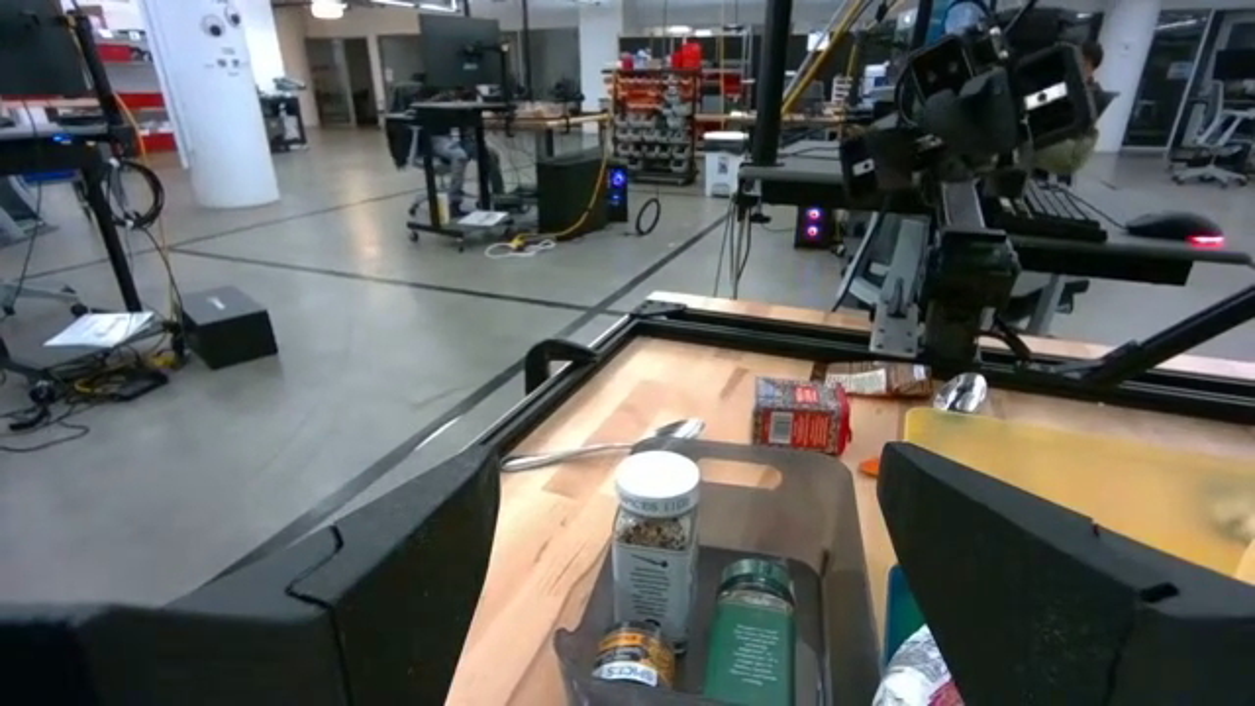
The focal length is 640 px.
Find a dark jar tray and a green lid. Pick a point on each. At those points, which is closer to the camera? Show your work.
Dark jar tray: pixel (777, 512), depth: about 41.7 cm
Green lid: pixel (759, 571), depth: about 35.9 cm
Depths: 35.9 < 41.7
Closer to the camera: green lid
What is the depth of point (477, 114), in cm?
433.9
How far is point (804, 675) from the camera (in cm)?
35.1
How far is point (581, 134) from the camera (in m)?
5.50
